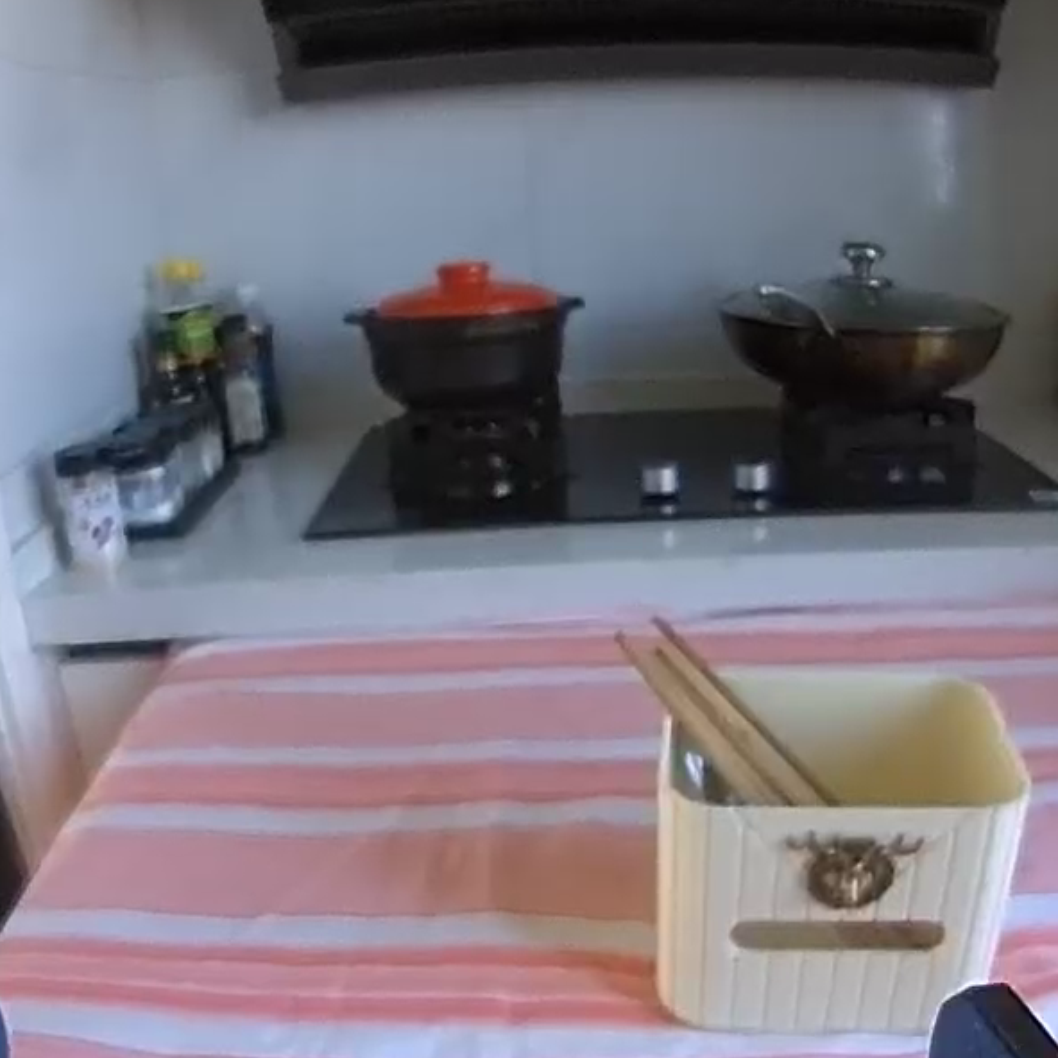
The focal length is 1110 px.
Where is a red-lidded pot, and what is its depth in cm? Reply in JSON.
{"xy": [455, 342], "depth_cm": 105.1}
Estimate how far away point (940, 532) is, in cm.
89.7
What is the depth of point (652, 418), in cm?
131.9
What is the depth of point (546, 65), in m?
1.15
